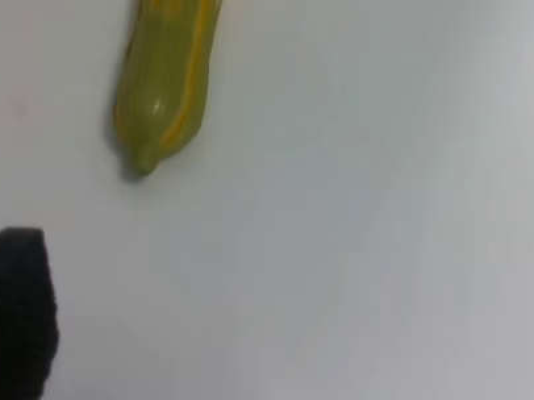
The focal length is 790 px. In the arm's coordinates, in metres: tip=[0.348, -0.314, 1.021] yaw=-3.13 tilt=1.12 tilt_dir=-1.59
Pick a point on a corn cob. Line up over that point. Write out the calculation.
Corn cob: at (170, 46)
Going straight down, the gripper lands: below the image
Gap right in the image: about -0.103 m
Gap up in the image: about 0.269 m
Image right, in the arm's axes = (cos(yaw), sin(yaw)) = (cos(-3.13), sin(-3.13)) = (-1.000, -0.012)
Image up, in the arm's axes = (-sin(yaw), cos(yaw)) = (0.012, -1.000)
Move = gap right * image right + gap up * image up = -0.103 * (-1.000, -0.012) + 0.269 * (0.012, -1.000) = (0.106, -0.268) m
New position = tip + move = (0.348, -0.314) + (0.106, -0.268) = (0.454, -0.582) m
Length of the move = sqrt(0.106^2 + (-0.268)^2) = 0.288 m
Lined up before the move (within 0.02 m)? 0.288 >= 0.02, so no
